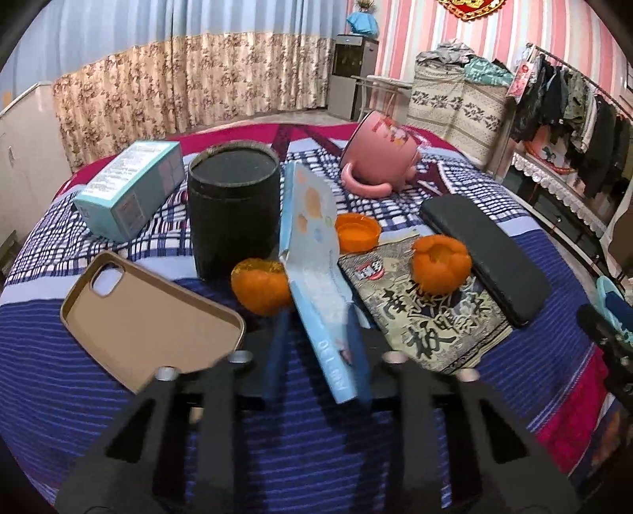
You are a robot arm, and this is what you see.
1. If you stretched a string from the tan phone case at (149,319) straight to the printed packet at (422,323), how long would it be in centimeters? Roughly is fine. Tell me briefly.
Roughly 17 centimeters.
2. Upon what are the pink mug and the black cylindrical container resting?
They are resting on a patterned cloth with blue, white and red areas.
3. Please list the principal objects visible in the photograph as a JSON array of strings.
["tan phone case", "light blue and white box", "black cylindrical container", "pink mug", "light blue flat wrapper", "printed packet", "black rectangular object", "small orange fruits", "orange cap", "black gripper", "patterned cloth", "curtains", "hanging clothes"]
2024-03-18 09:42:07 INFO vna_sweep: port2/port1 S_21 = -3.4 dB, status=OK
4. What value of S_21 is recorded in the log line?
-3.4 dB
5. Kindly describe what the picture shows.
The picture shows a wide-angle view of black gripper jaws in front of a cloth-covered surface holding assorted household items, with curtains, a striped wall and hanging clothes in the background.
